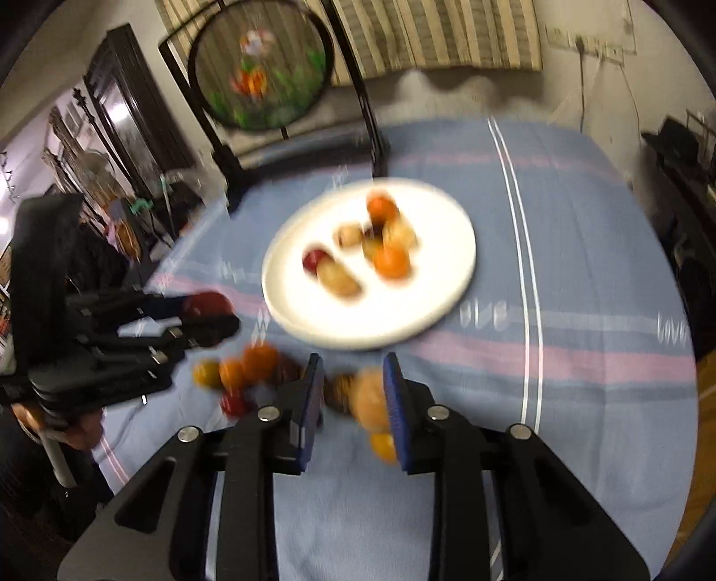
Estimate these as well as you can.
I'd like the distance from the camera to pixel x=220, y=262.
442 mm
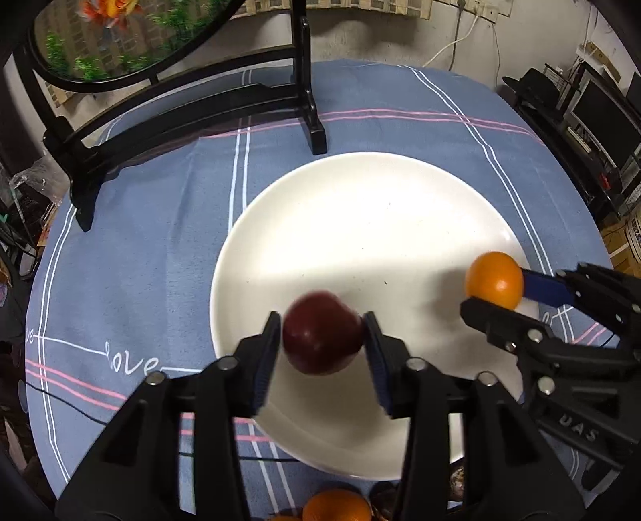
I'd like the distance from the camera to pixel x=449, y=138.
255 mm
